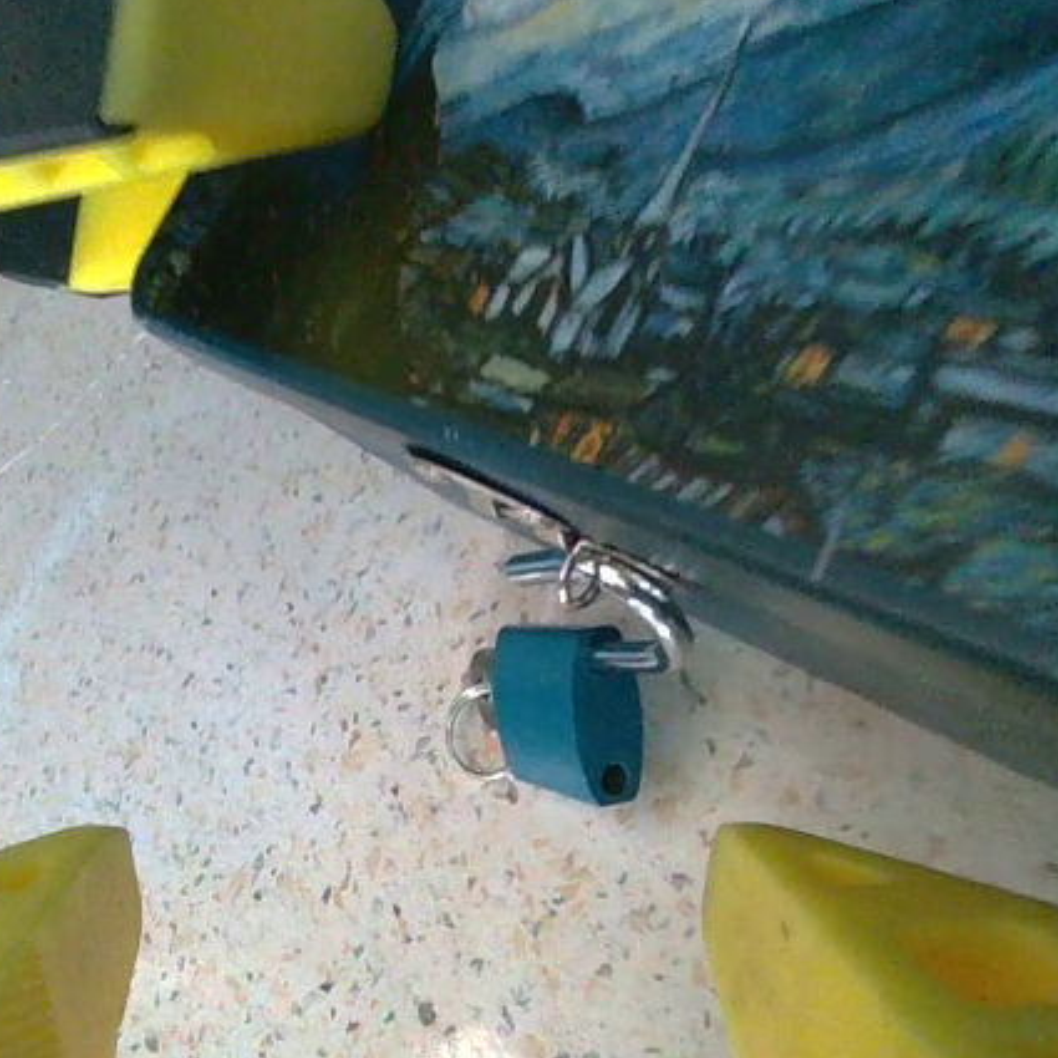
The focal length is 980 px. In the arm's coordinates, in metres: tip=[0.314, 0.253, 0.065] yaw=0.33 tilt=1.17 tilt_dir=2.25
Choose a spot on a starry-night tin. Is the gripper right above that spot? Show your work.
Starry-night tin: pixel (899, 230)
Spot straight below the gripper: (692, 950)
Gap right in the picture ≈ 0.059 m
Gap up in the picture ≈ 0.027 m
Picture right, in the arm's axes = (cos(yaw), sin(yaw)) = (cos(0.33), sin(0.33)) = (0.946, 0.324)
Picture up, in the arm's axes = (-sin(yaw), cos(yaw)) = (-0.324, 0.946)
Move = gap right · picture right + gap up · picture up = 0.059 · (0.946, 0.324) + 0.027 · (-0.324, 0.946) = (0.047, 0.045) m
Target = tip + move = (0.314, 0.253) + (0.047, 0.045) = (0.361, 0.298) m
Distance to move = √(0.047² + 0.045²) = 0.065 m
Lined up (within 0.02 m)? 0.065 ≥ 0.02, so no
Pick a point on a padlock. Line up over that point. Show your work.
Padlock: pixel (571, 715)
Spot straight below the gripper: (692, 950)
Gap right in the picture ≈ -0.002 m
Gap up in the picture ≈ 0.026 m
Picture right, in the arm's axes = (cos(yaw), sin(yaw)) = (cos(0.33), sin(0.33)) = (0.946, 0.324)
Picture up, in the arm's axes = (-sin(yaw), cos(yaw)) = (-0.324, 0.946)
Move = gap right · picture right + gap up · picture up = -0.002 · (0.946, 0.324) + 0.026 · (-0.324, 0.946) = (-0.010, 0.024) m
Target = tip + move = (0.314, 0.253) + (-0.010, 0.024) = (0.304, 0.277) m
Distance to move = √((-0.010)² + 0.024²) = 0.026 m
Lined up already (within 0.02 m)? 0.026 ≥ 0.02, so no
